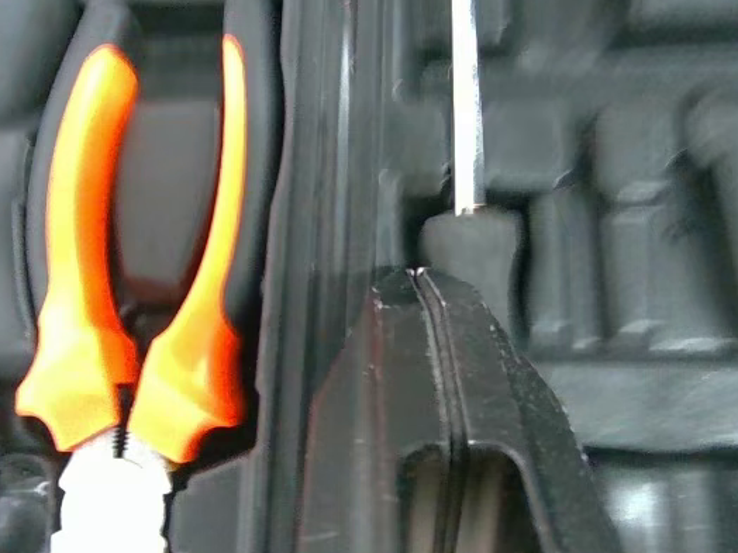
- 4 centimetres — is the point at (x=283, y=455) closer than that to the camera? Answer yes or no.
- No
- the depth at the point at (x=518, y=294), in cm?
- Depth: 11.0 centimetres.
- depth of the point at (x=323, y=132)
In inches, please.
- Roughly 4.0 inches from the viewpoint.
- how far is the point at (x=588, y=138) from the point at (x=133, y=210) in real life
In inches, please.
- I get 3.5 inches.
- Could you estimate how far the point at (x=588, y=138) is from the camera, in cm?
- Around 10.1 centimetres.
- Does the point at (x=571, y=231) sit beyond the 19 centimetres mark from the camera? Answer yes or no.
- No
